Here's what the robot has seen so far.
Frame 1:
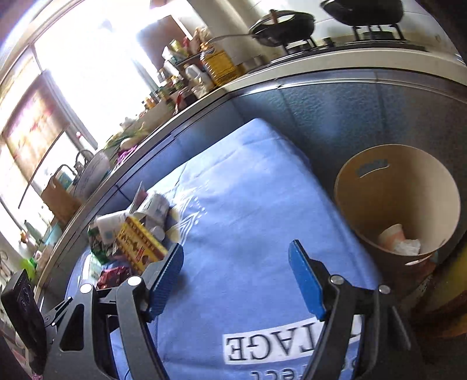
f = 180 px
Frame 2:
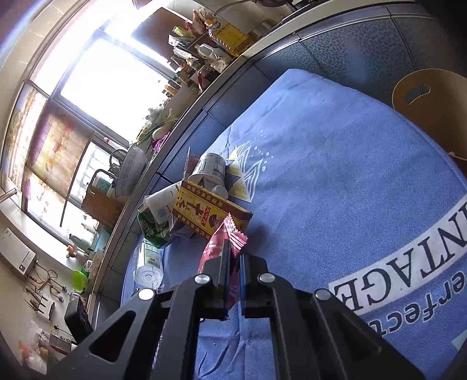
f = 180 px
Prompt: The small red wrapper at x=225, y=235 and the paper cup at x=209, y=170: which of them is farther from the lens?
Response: The paper cup, by depth.

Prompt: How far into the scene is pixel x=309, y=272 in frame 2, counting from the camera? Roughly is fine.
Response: Its depth is about 14 centimeters.

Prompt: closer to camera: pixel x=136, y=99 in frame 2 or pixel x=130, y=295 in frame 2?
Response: That's pixel x=130, y=295 in frame 2.

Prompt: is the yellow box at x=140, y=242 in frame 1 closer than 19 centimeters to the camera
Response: no

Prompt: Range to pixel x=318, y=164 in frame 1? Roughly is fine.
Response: I'd estimate 69 centimeters.

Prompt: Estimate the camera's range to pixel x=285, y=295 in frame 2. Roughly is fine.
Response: 7 centimeters or so.

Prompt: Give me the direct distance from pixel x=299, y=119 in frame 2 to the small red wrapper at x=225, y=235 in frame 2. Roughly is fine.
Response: I'd say 20 centimeters.

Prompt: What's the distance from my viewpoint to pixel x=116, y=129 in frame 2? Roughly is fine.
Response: Close to 119 centimeters.

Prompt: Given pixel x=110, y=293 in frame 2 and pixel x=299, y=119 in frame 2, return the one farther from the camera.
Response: That would be pixel x=110, y=293 in frame 2.

